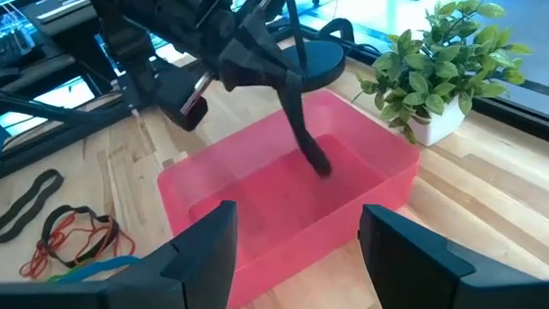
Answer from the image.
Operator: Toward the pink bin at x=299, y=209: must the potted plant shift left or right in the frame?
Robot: left
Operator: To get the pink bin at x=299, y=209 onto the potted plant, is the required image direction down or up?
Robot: up
